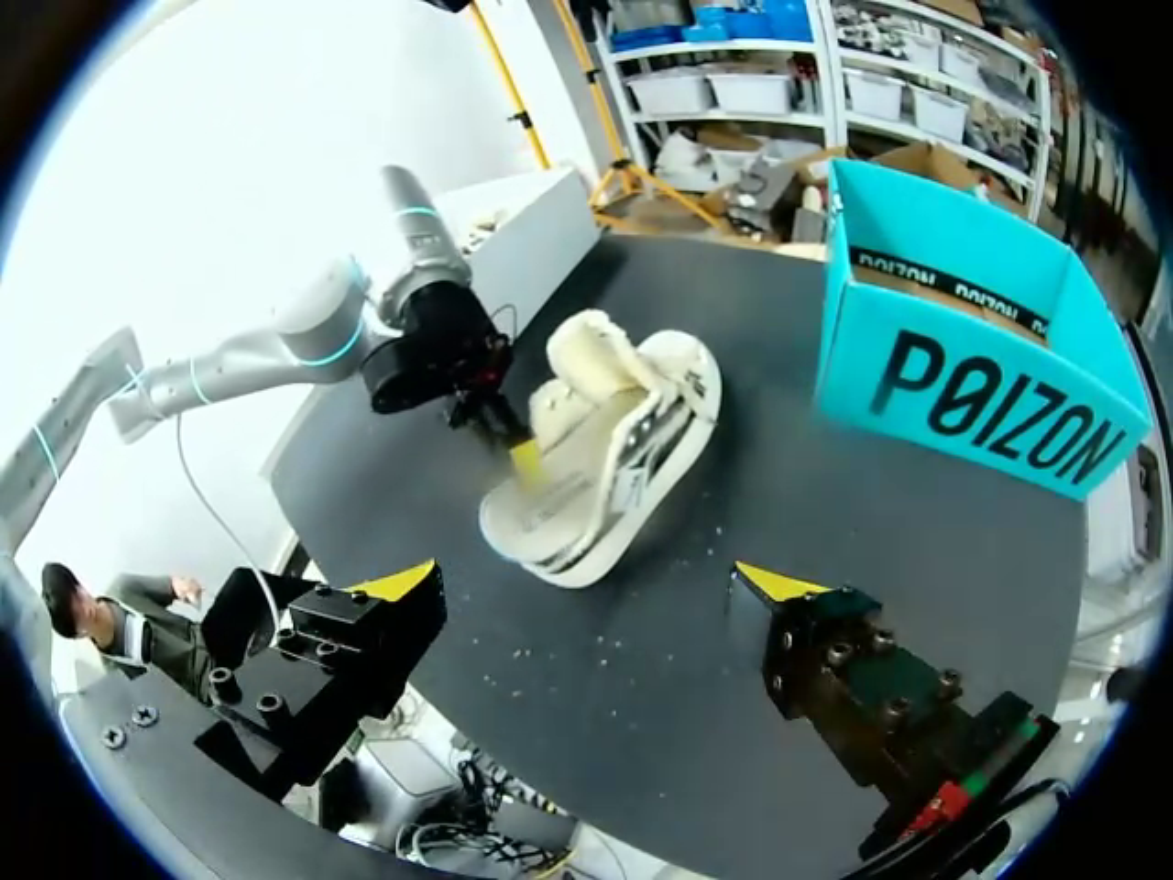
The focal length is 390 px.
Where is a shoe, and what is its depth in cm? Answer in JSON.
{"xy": [629, 389], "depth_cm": 30.3}
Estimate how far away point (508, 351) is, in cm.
29.2
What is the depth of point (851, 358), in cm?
24.7
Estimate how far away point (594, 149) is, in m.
1.82
